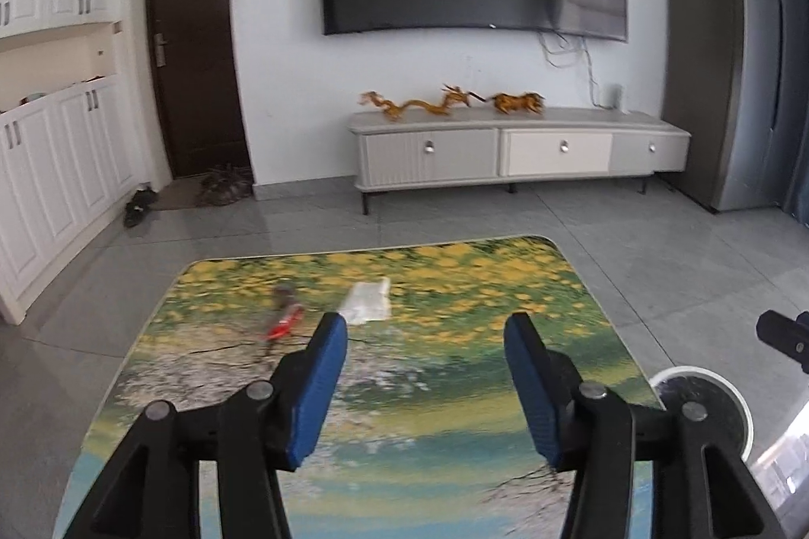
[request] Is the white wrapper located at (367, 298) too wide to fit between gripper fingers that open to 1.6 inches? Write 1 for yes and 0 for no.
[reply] 1
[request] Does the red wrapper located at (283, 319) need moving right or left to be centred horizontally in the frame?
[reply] right
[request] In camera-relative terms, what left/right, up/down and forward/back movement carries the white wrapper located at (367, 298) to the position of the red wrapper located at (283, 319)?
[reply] left: 3.6 inches, then down: 0.8 inches, then back: 1.6 inches
